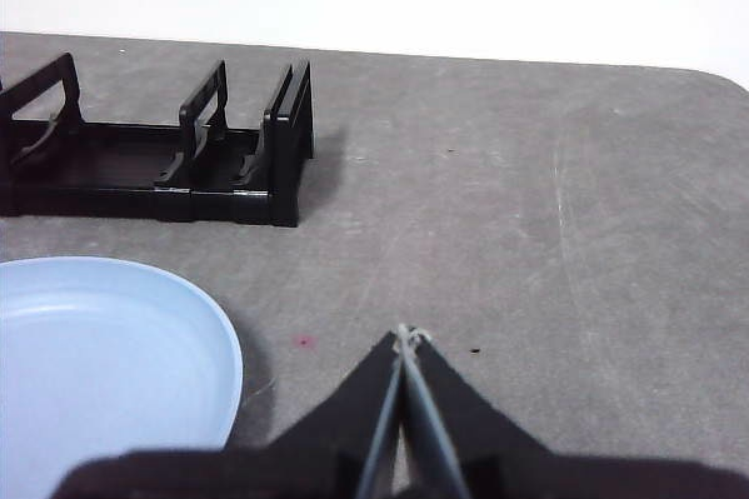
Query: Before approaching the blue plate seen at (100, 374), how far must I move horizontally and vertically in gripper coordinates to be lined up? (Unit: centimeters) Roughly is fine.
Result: Left by 14 centimeters, then down by 9 centimeters
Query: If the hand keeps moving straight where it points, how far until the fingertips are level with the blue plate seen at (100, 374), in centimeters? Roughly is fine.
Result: 11 centimeters
